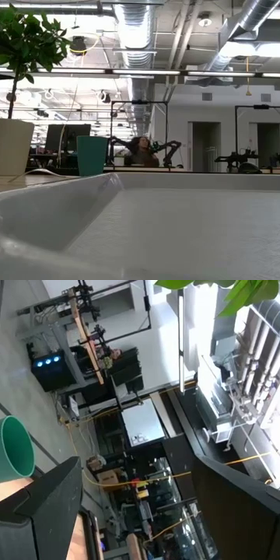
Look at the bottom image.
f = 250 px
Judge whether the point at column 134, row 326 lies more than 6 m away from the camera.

no

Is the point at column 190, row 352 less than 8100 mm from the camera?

yes

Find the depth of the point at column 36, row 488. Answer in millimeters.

~71 mm

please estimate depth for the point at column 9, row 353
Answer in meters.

~2.761 m

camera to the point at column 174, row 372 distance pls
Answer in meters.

~5.244 m

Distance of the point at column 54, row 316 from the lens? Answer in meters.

~3.430 m

